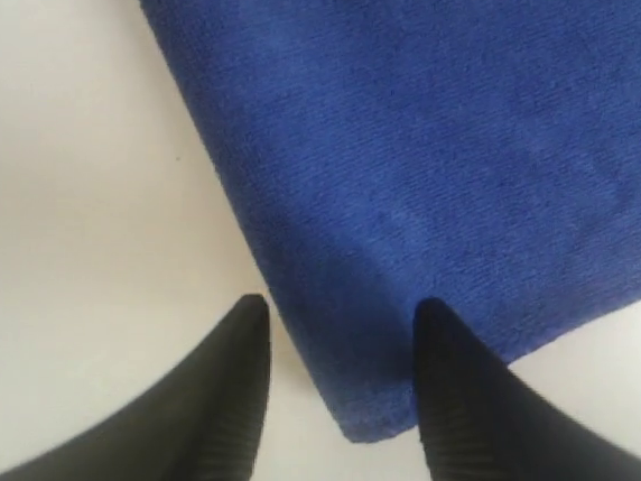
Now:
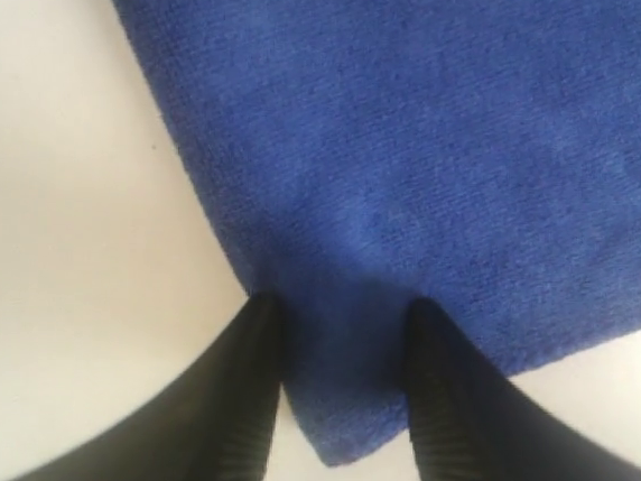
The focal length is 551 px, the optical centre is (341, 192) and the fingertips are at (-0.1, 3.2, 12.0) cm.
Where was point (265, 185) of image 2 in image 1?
[284, 183]
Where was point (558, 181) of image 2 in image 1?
[536, 179]
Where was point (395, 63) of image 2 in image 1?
[390, 80]
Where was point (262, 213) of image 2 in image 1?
[282, 209]
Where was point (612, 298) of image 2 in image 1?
[591, 281]
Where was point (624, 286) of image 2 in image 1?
[601, 270]
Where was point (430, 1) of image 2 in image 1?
[418, 28]
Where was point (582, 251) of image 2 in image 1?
[561, 240]
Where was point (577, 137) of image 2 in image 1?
[551, 141]
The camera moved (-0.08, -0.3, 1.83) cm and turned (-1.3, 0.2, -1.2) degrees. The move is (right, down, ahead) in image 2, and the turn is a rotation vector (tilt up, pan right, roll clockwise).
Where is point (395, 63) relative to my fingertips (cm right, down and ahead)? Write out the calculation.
Same point in image 1: (390, 80)
Lens distortion: small
Without the rotation = (390, 80) rotated by (1.3, -0.2, 1.2) degrees = (391, 68)
Disparity in y = 68 - 63 = 5 px, too small to triangulate
Depth: about 11.2 cm
Right of the camera = (x - centre x) * depth / focal length = (395 - 341) * 11.2 / 551 = 1.1 cm
Down from the camera = (y - centre y) * depth / focal length = (63 - 192) * 11.2 / 551 = -2.6 cm
From the fingertips = (right, down, depth) - fingertips = (1.1, -2.6, 11.2) - (-0.1, 3.2, 12.0) = (1.2, -5.8, -0.8) cm
Would closing now pinch that exact spot? no
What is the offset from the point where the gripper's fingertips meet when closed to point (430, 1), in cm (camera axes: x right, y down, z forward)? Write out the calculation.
Same point in image 1: (418, 28)
Lens distortion: small
Without the rotation = (418, 28) rotated by (1.3, -0.2, 1.2) degrees = (420, 16)
Disparity in y = 16 - 1 = 15 px
Pixels from centre = 16 - 192 = -176 px
Depth = (focal length * move down - pixels from centre * move ahead) / disparity = (551 * (-0.3) - (-176) * 1.83) / 15 = (-165.3 - (-322.08)) / 15 = 156.78 / 15 = 10.5 cm
Right of the camera = (x - centre x) * depth / focal length = (430 - 341) * 10.5 / 551 = 1.7 cm
Down from the camera = (y - centre y) * depth / focal length = (1 - 192) * 10.5 / 551 = -3.6 cm
From the fingertips = (right, down, depth) - fingertips = (1.7, -3.6, 10.5) - (-0.1, 3.2, 12.0) = (1.8, -6.8, -1.5) cm
Would closing now pinch that exact spot? no
